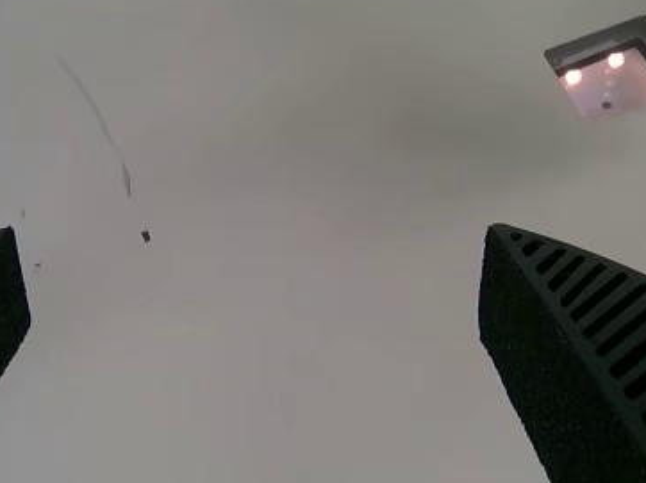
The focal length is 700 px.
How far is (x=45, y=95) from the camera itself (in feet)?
1.270

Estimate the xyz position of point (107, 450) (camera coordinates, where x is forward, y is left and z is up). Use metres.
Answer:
(0.314, 0.098, -0.095)

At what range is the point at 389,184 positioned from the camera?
0.351 m

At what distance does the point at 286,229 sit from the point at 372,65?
0.343ft

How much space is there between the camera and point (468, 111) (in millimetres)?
363

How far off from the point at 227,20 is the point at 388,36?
92 millimetres

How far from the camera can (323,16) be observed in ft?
1.283

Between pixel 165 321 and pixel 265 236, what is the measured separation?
0.064 m

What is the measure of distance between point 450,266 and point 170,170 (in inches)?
5.99

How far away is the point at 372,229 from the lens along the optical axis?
1.126 feet

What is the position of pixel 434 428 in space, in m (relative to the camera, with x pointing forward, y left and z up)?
(0.307, -0.049, -0.082)

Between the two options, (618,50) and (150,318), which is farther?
(618,50)

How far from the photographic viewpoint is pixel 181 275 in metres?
0.342

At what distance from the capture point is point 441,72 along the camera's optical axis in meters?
0.372

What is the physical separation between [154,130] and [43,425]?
0.525ft

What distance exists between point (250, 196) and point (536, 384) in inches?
10.37

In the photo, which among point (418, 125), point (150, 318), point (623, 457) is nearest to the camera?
point (623, 457)

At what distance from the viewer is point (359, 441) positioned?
308 mm

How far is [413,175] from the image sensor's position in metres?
0.352

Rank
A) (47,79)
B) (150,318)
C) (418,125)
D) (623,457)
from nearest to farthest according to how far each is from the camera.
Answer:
(623,457) → (150,318) → (418,125) → (47,79)

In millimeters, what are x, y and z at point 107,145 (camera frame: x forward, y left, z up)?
(372, 116, 52)

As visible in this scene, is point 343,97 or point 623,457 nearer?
point 623,457

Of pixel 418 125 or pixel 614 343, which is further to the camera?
pixel 418 125
